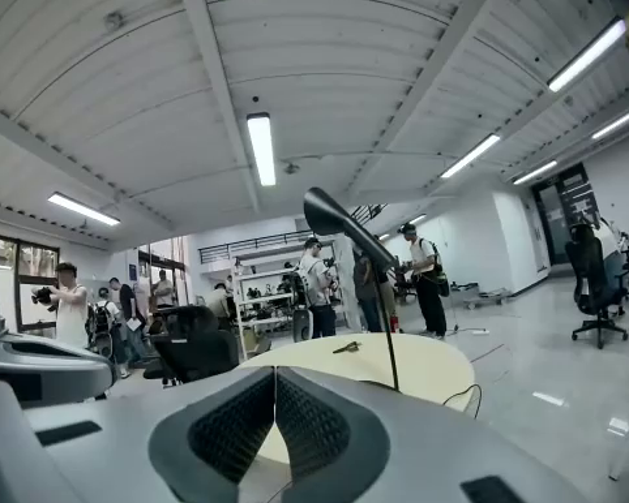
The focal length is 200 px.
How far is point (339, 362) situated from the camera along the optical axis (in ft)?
2.81

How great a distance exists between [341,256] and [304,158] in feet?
6.36

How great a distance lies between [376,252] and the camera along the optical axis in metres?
0.51

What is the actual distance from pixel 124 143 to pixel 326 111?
2322 millimetres

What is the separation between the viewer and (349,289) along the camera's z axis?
3.87m

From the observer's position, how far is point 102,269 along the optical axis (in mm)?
3239

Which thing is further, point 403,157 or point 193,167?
point 403,157

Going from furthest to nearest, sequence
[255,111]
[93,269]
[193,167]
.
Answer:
[93,269]
[193,167]
[255,111]

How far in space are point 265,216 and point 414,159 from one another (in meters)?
3.11

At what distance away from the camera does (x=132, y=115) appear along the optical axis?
1.23 m

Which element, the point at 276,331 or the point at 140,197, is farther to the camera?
the point at 276,331

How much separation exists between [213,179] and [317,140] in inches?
65.42

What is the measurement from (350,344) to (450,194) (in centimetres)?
537.4

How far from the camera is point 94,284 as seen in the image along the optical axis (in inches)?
103.73

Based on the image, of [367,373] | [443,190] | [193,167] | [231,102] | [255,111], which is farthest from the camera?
[443,190]

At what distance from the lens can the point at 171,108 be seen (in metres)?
1.40

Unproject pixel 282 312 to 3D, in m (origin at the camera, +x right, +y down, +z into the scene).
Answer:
(-0.590, 1.160, 3.656)

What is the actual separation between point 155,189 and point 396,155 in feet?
12.94

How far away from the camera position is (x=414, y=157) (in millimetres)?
3374

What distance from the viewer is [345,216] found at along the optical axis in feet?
1.88

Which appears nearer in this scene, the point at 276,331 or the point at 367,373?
the point at 367,373

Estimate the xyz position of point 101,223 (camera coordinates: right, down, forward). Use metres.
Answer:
(-4.243, -0.693, 2.640)

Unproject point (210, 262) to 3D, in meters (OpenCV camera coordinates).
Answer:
(-2.980, 0.295, 5.239)
